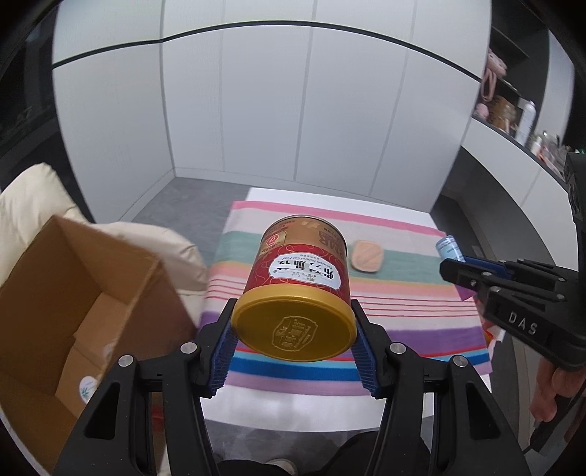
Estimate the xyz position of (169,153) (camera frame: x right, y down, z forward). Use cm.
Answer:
(-85.4, -65.8, 130.9)

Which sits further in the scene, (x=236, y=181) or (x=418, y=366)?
(x=236, y=181)

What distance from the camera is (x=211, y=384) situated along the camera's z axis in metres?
0.06

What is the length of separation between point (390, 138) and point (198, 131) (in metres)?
1.14

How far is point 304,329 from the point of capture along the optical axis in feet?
0.29

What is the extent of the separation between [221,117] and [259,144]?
0.939ft

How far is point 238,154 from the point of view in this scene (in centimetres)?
127.4

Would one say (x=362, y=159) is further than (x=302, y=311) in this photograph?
Yes

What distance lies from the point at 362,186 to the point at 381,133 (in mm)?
350

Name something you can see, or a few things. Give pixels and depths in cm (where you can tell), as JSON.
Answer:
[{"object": "smooth gold plastic lid", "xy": [296, 323], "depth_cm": 8.8}, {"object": "cardboard box", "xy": [66, 304]}, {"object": "red can", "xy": [299, 289], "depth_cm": 8.2}]

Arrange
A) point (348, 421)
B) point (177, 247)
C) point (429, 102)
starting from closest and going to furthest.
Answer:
point (348, 421) < point (177, 247) < point (429, 102)

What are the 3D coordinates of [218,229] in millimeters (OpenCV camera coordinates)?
(-383, -95, 1128)

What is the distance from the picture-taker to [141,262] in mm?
224

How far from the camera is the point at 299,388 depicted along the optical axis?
272 mm

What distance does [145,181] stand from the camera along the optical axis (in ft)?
3.80

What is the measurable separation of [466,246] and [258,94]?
64.30 inches

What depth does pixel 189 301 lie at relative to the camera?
396mm

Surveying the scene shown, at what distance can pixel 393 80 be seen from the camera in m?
0.78
